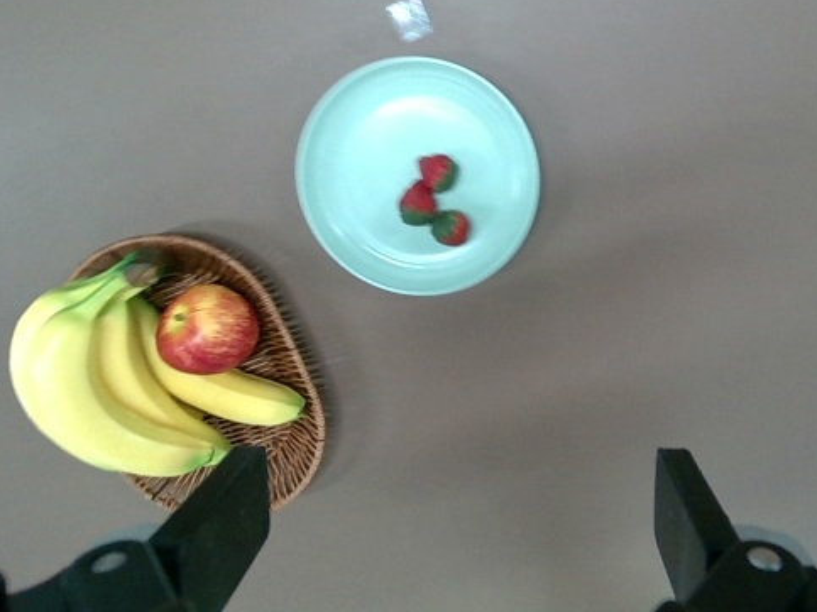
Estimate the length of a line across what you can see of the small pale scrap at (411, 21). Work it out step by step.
Real size ≈ 3.4 cm
Edges: (401, 0), (420, 38)
Size in the image = √((420 − 401)² + (38 − 0)²) = 42 px
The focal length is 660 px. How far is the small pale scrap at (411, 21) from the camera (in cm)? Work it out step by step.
Depth = focal length × real size ÷ size in the image = 660 × 3.4 ÷ 42 = 53.4 cm
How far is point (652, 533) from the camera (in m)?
0.63
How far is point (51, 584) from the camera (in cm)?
10.5
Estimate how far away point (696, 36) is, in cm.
53.3
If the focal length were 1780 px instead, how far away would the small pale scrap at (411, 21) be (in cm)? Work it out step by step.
Depth = focal length × real size ÷ size in the image = 1780 × 3.4 ÷ 42 = 144.1 cm
